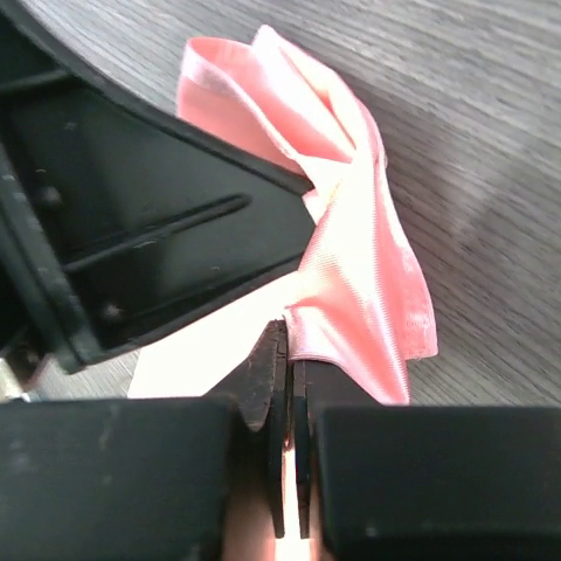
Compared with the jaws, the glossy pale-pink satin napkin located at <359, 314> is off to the right.
